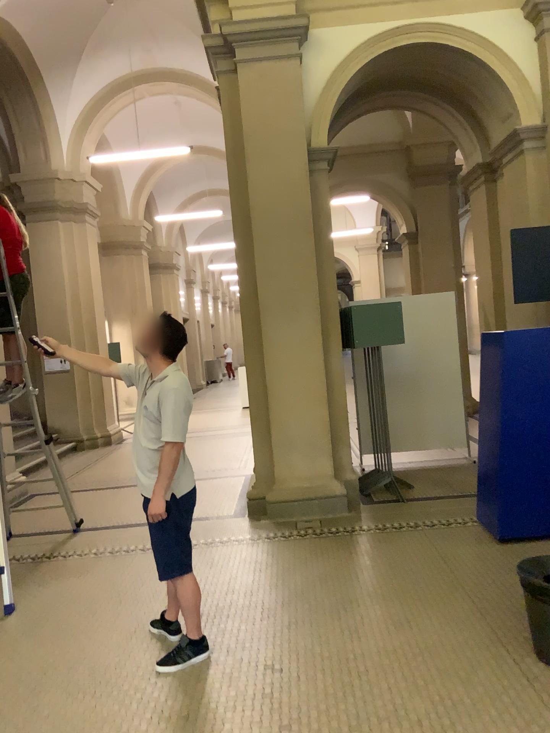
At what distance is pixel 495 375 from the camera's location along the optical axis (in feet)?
14.0

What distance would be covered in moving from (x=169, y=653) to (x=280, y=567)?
128 centimetres

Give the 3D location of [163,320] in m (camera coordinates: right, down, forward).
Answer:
(-0.55, -0.21, 2.97)

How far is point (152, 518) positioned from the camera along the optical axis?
2820 millimetres

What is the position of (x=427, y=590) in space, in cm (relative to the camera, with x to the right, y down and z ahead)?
(88, 131, 355)

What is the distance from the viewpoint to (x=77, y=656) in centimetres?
315

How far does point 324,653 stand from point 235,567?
1.33m

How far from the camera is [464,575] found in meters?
3.71

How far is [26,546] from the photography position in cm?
473

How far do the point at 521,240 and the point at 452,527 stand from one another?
216 centimetres

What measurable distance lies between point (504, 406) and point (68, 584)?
3199mm

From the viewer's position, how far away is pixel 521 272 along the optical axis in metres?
4.32

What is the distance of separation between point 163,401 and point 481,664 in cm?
186

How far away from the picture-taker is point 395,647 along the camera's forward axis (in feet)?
9.63

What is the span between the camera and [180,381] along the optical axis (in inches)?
114

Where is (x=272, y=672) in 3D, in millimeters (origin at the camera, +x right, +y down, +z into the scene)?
(-18, 1423, 2814)

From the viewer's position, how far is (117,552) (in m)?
4.66
